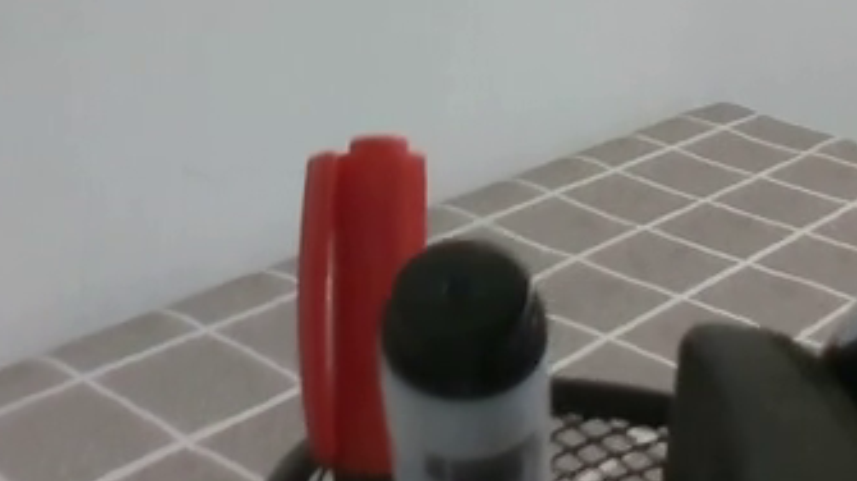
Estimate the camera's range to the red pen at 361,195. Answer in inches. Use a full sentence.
From the viewpoint of this photo, the red pen at 361,195 is 7.2 inches away.
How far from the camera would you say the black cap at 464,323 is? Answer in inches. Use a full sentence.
The black cap at 464,323 appears at a camera distance of 5.3 inches.
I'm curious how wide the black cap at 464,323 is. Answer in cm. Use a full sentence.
The breadth of the black cap at 464,323 is about 1.4 centimetres.
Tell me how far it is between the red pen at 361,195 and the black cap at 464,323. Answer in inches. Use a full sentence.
The distance from the red pen at 361,195 to the black cap at 464,323 is 1.9 inches.
